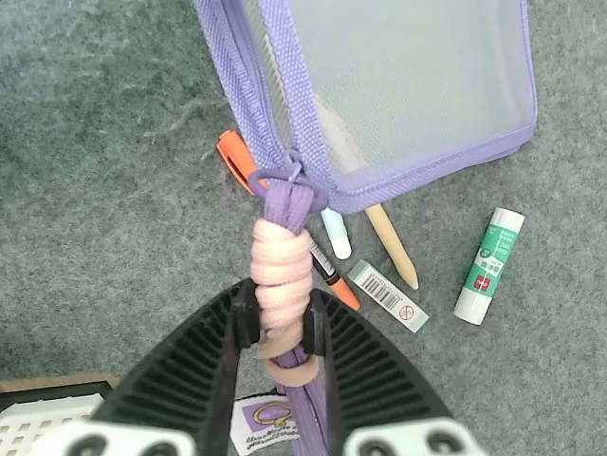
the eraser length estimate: 61 millimeters
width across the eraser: 16 millimeters
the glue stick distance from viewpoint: 295 millimeters
